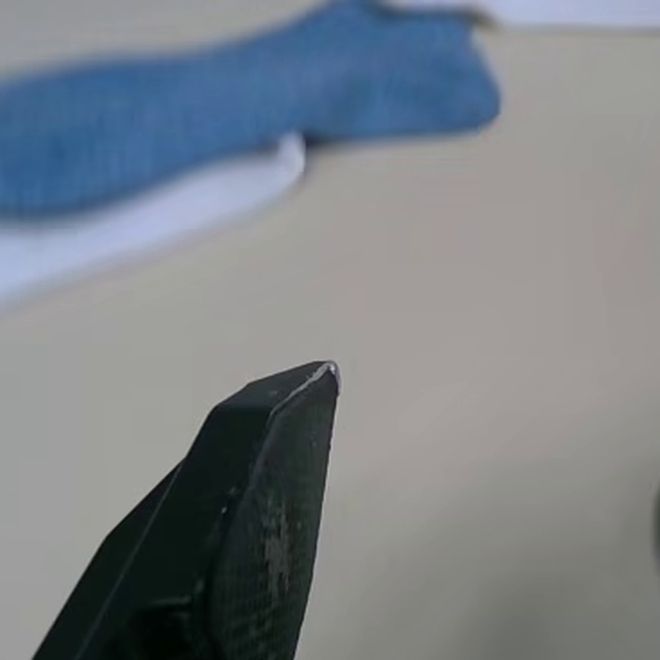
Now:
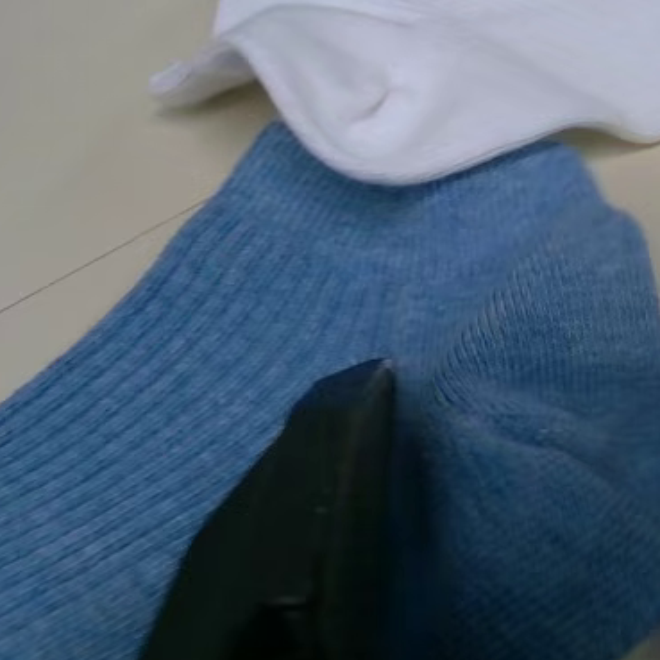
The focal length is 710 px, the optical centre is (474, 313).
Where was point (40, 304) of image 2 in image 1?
[240, 3]
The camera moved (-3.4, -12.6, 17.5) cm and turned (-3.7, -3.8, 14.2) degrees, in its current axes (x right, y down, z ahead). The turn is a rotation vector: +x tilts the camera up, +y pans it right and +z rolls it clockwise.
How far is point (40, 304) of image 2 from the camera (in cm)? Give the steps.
Same point in image 1: (240, 3)
Lens distortion: small
Without the rotation = (240, 3) rotated by (3.7, 3.8, -14.2) degrees = (211, 18)
Shift in y = 18 - 304 = -286 px
Pixels from centre = 18 - 313 = -295 px
Depth = (focal length · move down - pixels from centre · move ahead) / shift = (710 · (-12.6) - (-295) · 17.5) / (-286) = (-8946 - (-5162.5)) / (-286) = -3783.5 / (-286) = 13.2 cm
